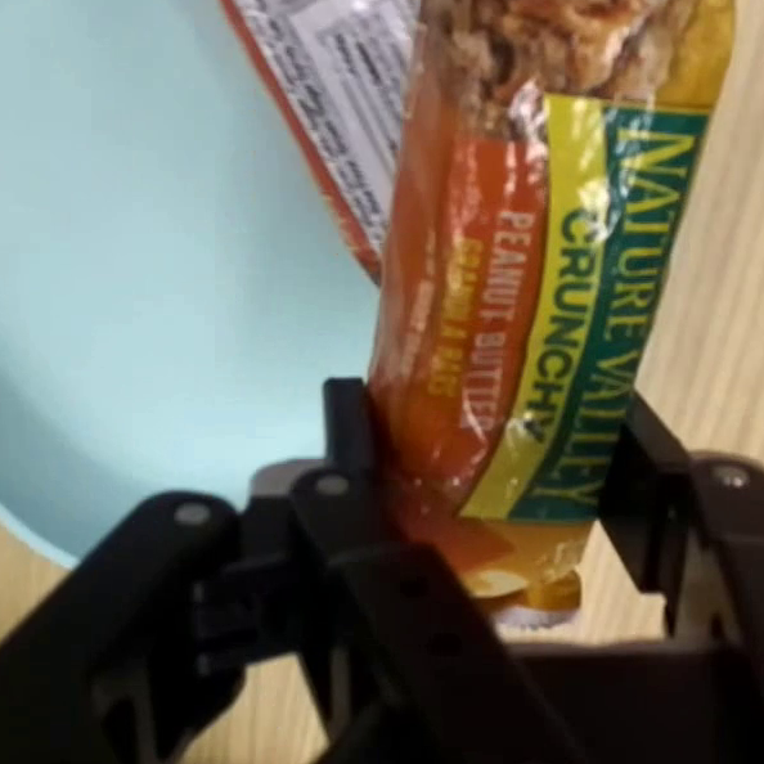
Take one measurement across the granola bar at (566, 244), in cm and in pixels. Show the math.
Real size ≈ 3.9 cm
Opposite edges: (389, 223), (670, 257)
Size in pixels = √((670 − 389)² + (257 − 223)²) = 283 px
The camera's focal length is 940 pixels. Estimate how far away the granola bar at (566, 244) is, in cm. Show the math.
Depth = focal length × real size ÷ size in pixels = 940 × 3.9 ÷ 283 = 13.0 cm
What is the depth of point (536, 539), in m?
0.144
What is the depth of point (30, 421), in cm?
24.5
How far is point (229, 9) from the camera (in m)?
0.199
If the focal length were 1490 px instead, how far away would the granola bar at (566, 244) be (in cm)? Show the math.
Depth = focal length × real size ÷ size in pixels = 1490 × 3.9 ÷ 283 = 20.5 cm
